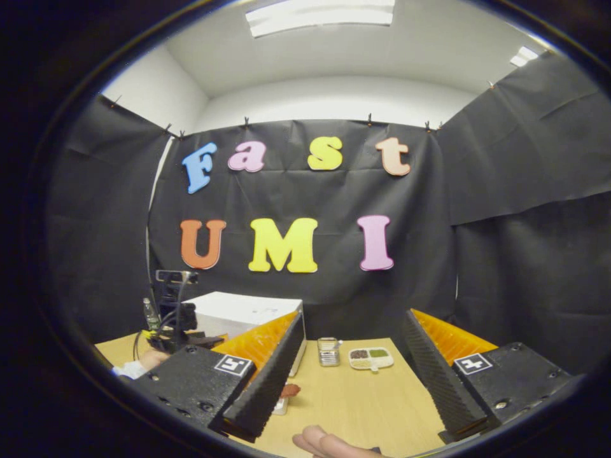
How far away does the spot at pixel [378, 126] sit from the point where this was shot in meters? -> approx. 1.078 m
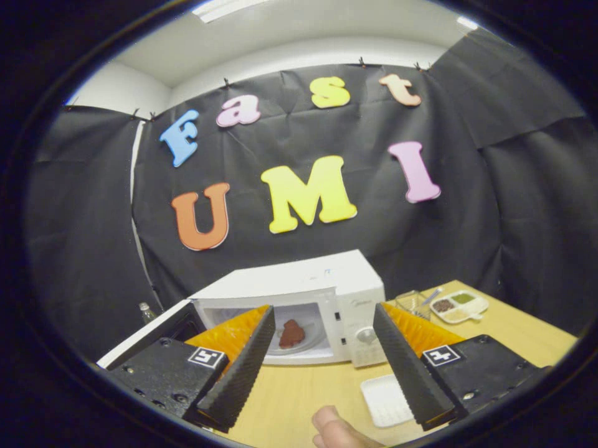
How far away does the spot at pixel [219, 363] sit from the point where this was shot in meters? -> approx. 0.062 m
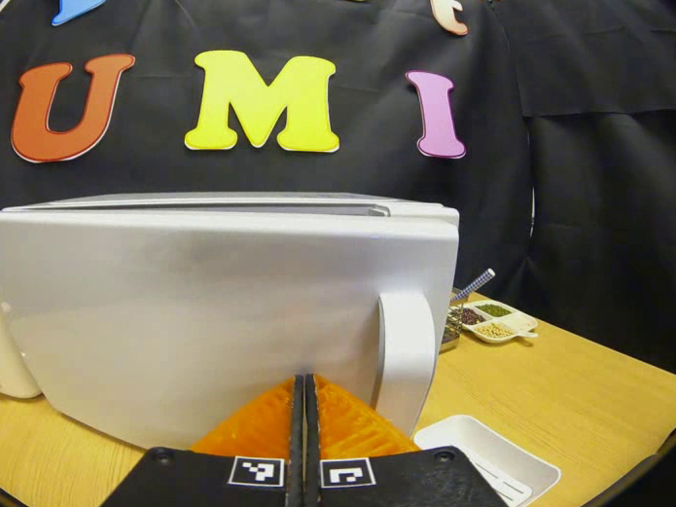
How far away does the spot at pixel [410, 123] sit from the point where this was shot in meters? -> approx. 0.683 m
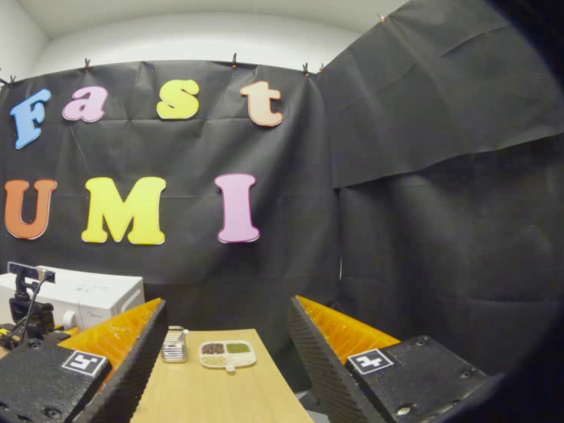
How far away does the spot at pixel [187, 25] sit from the point where this was shot in meters? -> approx. 1.215 m
